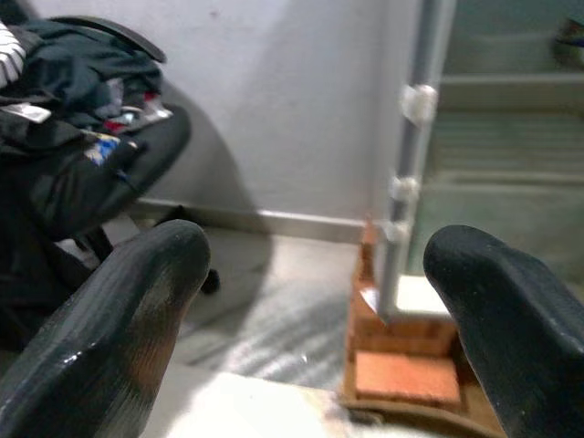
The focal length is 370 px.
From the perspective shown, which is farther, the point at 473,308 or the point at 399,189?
the point at 399,189

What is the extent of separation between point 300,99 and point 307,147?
0.13 meters

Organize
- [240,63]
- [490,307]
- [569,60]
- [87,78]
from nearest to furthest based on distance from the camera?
1. [490,307]
2. [569,60]
3. [87,78]
4. [240,63]

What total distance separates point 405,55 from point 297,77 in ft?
1.64

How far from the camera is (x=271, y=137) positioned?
1.03m

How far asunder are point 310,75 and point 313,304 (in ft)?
1.96

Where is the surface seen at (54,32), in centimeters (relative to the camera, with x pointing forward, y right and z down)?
(80.4, -52.3, -40.9)

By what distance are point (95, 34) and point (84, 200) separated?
0.43 m

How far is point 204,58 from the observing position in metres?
0.94

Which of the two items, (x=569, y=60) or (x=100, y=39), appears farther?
(x=100, y=39)

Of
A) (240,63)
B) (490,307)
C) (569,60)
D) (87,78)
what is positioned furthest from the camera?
(240,63)

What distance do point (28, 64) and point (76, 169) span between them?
0.27 m

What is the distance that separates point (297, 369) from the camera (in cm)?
88.7

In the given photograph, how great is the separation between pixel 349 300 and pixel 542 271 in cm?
98.9

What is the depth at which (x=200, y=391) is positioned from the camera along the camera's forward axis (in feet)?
2.81

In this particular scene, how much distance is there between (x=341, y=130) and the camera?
38.11 inches

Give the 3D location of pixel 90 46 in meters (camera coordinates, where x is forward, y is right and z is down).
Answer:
(0.807, -0.445, -0.379)

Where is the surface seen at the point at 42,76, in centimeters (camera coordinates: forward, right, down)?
(73.3, -50.1, -28.6)

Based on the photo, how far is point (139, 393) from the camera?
67mm

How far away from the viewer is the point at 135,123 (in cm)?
82.4

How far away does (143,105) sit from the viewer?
2.776 feet

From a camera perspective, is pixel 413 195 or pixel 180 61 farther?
pixel 180 61

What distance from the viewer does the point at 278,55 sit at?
895 millimetres
